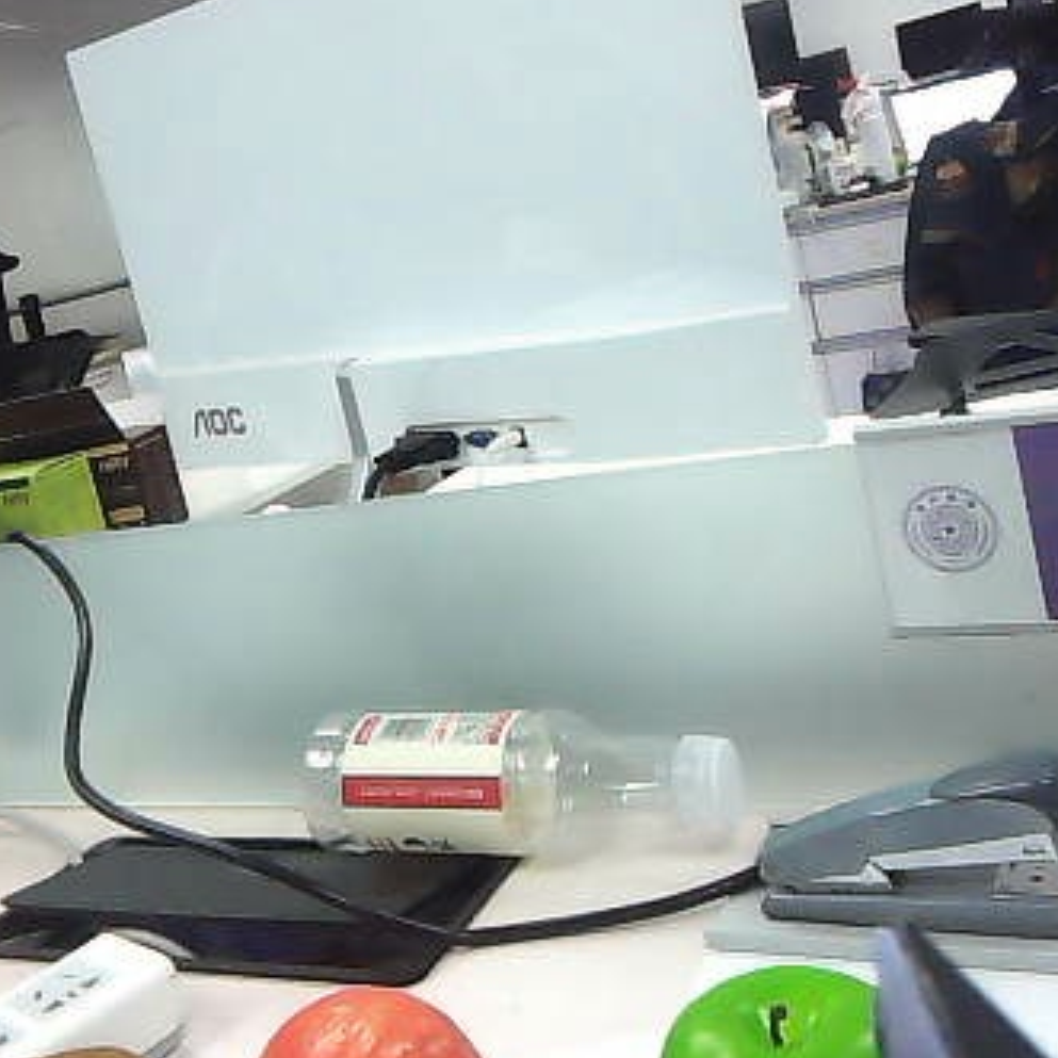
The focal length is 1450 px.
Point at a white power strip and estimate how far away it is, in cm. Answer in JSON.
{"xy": [113, 992], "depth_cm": 56.8}
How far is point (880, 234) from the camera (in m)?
3.473
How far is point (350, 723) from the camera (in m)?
0.705
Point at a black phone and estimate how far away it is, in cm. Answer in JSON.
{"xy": [218, 918], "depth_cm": 65.5}
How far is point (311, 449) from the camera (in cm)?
97.4
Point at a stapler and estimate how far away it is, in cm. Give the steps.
Location: (950, 855)
Opposite edges: (950, 931), (956, 772)
Size in pixels = sqrt((956 - 950)^2 + (931 - 772)^2) = 159 px
Actual size: about 5.7 cm
Depth = focal length * actual size / size in pixels = 1450 * 5.7 / 159 = 52.0 cm
